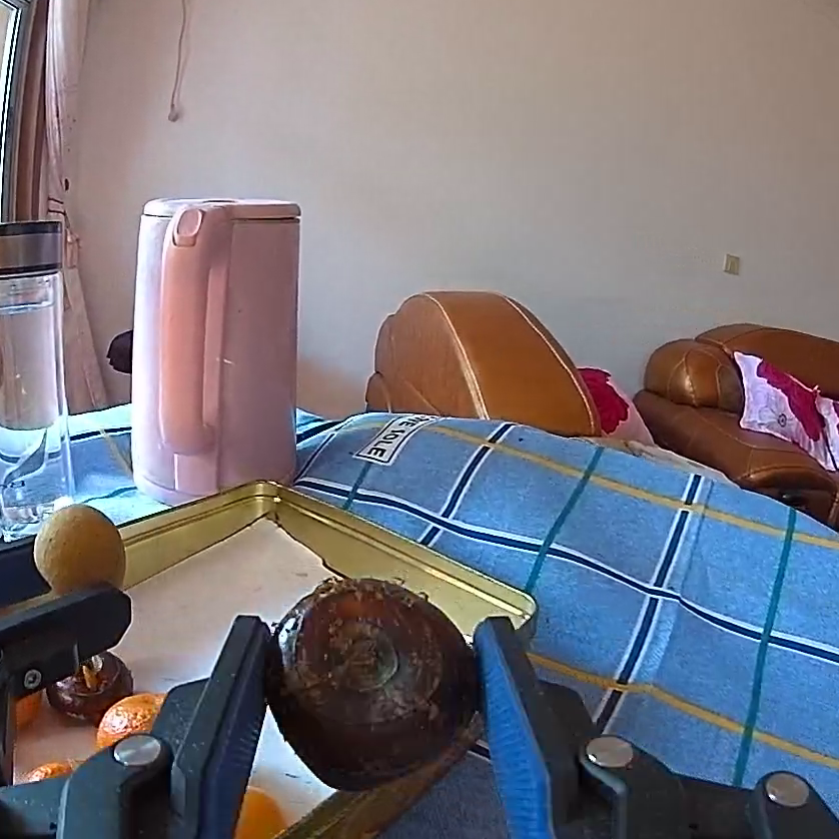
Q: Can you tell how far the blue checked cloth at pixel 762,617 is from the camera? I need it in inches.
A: 12.3 in.
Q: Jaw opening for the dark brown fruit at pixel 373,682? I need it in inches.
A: 1.5 in.
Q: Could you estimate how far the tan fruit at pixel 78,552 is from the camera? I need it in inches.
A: 5.9 in.
